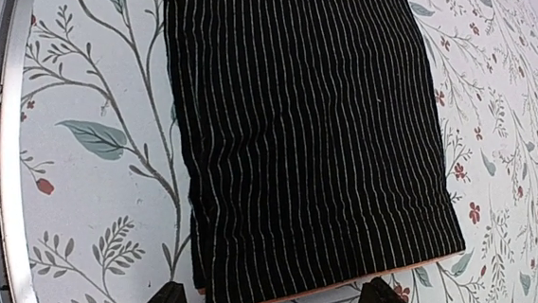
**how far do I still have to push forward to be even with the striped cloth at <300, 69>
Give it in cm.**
10.5 cm

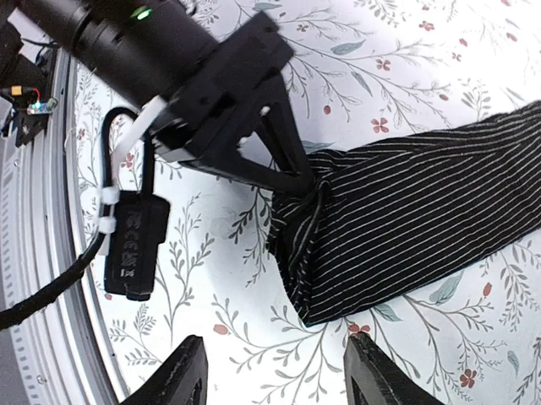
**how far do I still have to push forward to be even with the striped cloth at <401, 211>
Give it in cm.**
9.2 cm

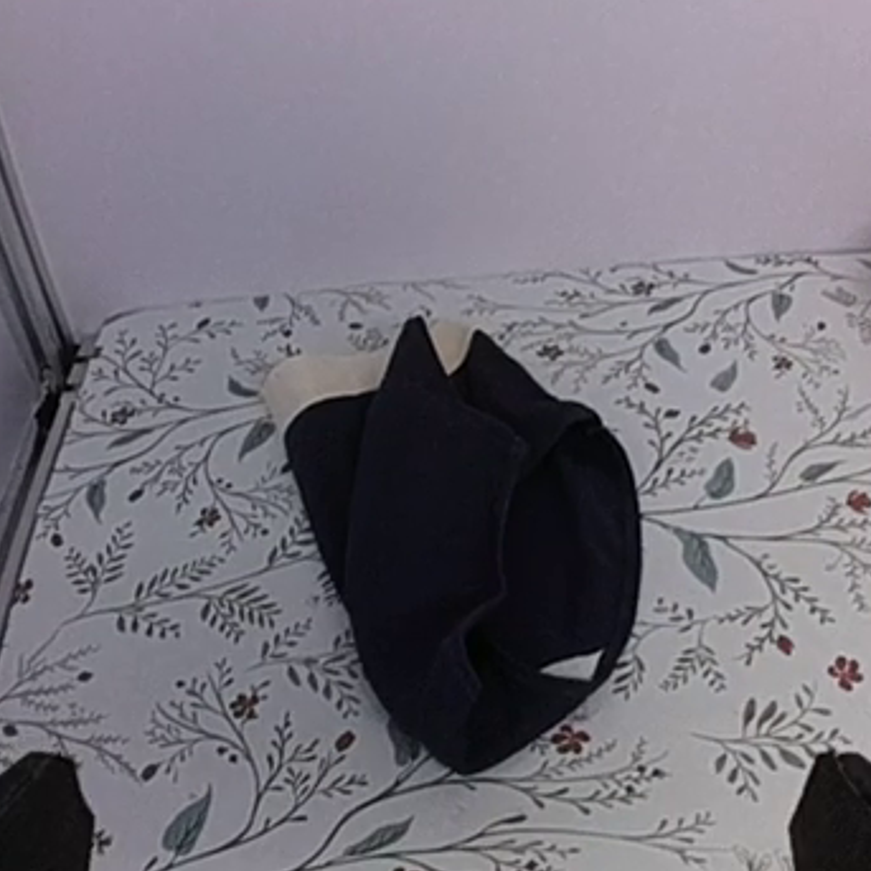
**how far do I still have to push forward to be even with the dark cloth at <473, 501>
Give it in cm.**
27.8 cm

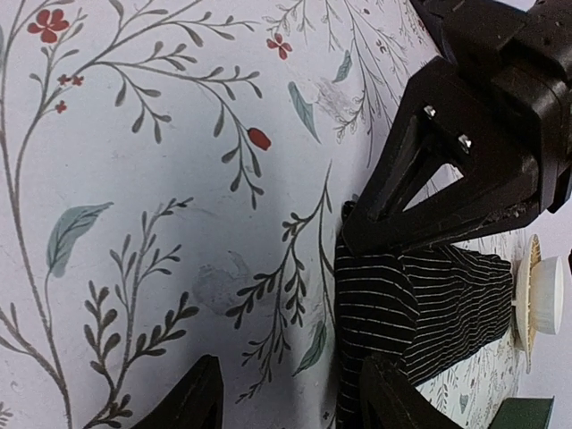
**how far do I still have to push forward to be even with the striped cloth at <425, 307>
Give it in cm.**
5.7 cm

